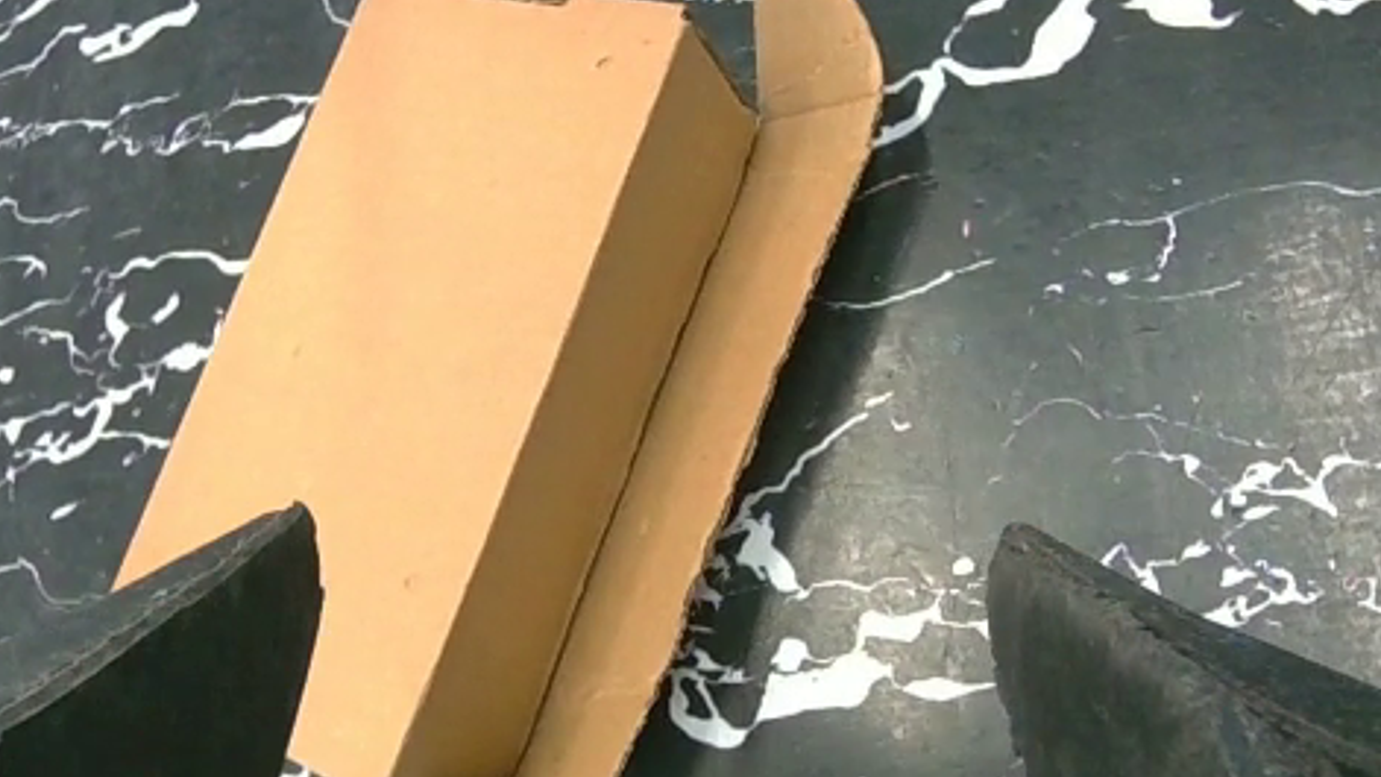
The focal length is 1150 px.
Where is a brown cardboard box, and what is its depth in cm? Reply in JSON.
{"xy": [543, 247], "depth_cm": 24.7}
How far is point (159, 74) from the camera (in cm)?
38.7
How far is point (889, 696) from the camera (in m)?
0.249
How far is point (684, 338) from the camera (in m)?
0.279
